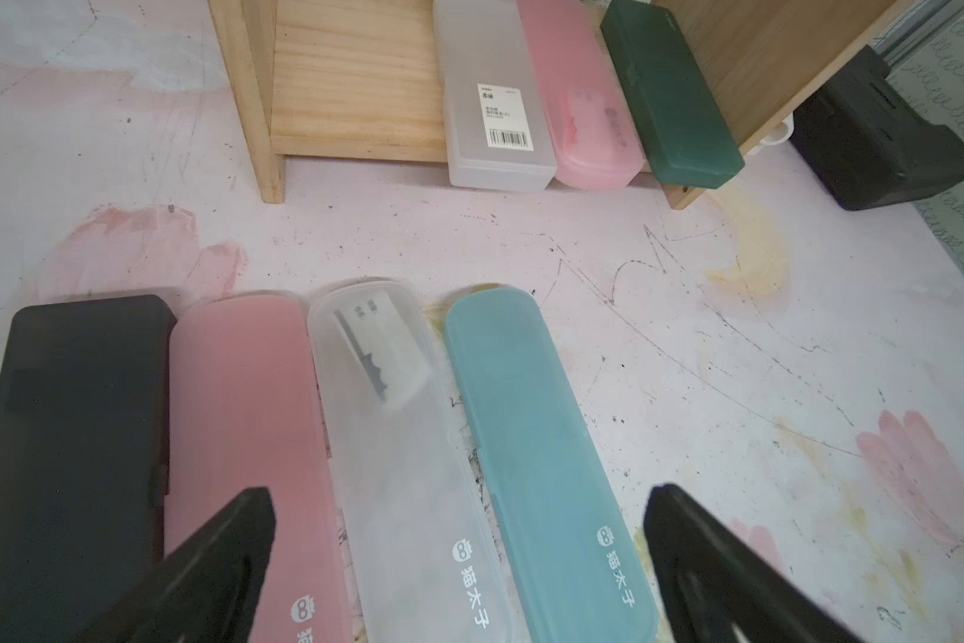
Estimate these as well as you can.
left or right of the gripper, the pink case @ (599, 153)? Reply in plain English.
To center on the pink case @ (599, 153), the arm must translate right.

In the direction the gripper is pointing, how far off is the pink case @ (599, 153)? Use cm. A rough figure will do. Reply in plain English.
Measured along the approach axis, the fingertips are short of the pink case @ (599, 153) by 24 centimeters.

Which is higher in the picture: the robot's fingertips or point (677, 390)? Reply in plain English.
Point (677, 390) is higher in the picture.

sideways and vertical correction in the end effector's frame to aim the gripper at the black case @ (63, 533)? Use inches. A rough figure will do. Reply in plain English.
Aligning the claw with the black case @ (63, 533) in the gripper's frame takes 7 inches to the left and 3 inches down.

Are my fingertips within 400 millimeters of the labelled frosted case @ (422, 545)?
yes

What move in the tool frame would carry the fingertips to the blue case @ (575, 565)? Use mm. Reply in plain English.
The TCP reaches the blue case @ (575, 565) after a tool-frame translation of 68 millimeters to the right, 157 millimeters down and 76 millimeters forward.

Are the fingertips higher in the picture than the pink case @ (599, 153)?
No.

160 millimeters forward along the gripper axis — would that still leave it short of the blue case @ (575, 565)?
no

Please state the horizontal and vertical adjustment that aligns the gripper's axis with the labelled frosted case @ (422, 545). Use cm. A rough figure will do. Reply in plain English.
The sideways and vertical offset from the gripper's axis to the labelled frosted case @ (422, 545) is 2 centimeters to the left and 14 centimeters down.

